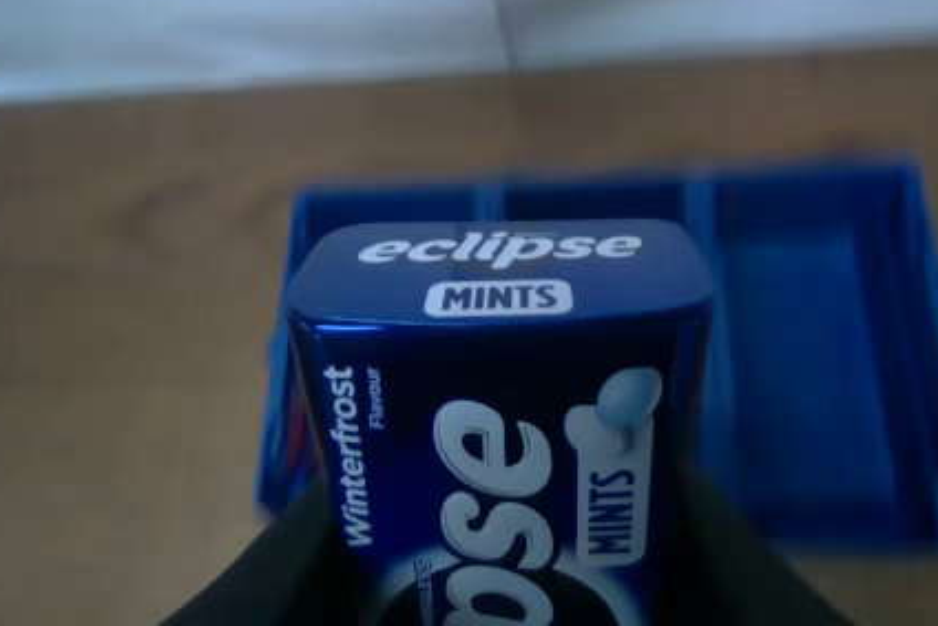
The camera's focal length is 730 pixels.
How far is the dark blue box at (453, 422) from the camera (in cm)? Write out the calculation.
Real size ≈ 3.4 cm
Edge pixels: (315, 422), (693, 422)
Size in the image = 693 - 315 = 378 px
Depth = focal length * real size / size in the image = 730 * 3.4 / 378 = 6.6 cm
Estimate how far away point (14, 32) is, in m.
0.452
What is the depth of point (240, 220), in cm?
46.0
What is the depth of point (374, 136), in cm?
47.3
